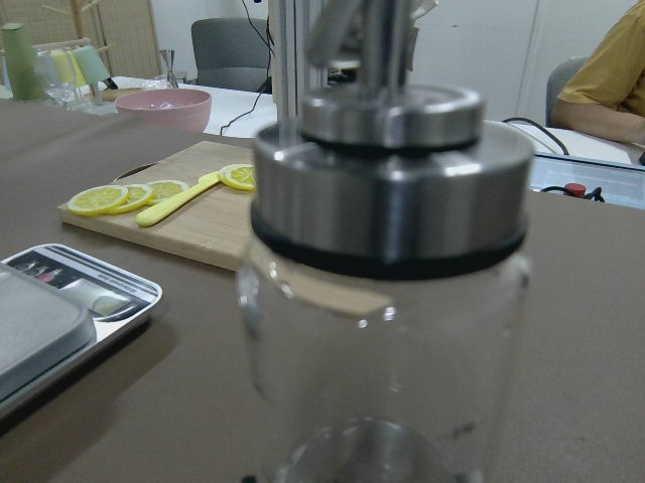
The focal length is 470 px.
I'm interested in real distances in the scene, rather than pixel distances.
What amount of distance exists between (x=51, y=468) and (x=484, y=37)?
237.8 centimetres

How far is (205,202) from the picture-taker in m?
0.47

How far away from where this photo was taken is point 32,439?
0.824 ft

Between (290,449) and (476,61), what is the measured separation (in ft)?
7.66

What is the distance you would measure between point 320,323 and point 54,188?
427 mm

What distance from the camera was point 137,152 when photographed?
2.165 feet

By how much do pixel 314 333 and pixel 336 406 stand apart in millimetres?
45

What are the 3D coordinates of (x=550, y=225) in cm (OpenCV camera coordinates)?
(22.8, -1.4, 46.9)

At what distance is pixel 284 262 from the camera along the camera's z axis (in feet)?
1.10

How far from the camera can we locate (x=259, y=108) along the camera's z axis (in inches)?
51.06

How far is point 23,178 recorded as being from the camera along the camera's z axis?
57.7 centimetres

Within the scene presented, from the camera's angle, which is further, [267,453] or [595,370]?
[595,370]

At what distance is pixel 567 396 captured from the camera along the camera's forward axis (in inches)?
10.93

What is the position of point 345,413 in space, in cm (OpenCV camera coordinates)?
(1.2, 9.4, 25.3)

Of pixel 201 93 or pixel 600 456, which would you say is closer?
pixel 600 456

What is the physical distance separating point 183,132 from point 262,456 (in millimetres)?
606

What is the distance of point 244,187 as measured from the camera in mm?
492

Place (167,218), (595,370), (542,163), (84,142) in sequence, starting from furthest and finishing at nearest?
(542,163) → (84,142) → (167,218) → (595,370)

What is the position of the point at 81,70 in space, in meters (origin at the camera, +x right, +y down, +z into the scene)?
(-0.603, -0.421, 1.155)

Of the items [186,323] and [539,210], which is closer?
[186,323]

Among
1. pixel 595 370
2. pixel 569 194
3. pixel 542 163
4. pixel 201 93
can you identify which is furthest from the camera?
pixel 201 93

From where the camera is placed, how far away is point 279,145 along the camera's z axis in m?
0.37

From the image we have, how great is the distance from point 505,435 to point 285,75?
1.597ft
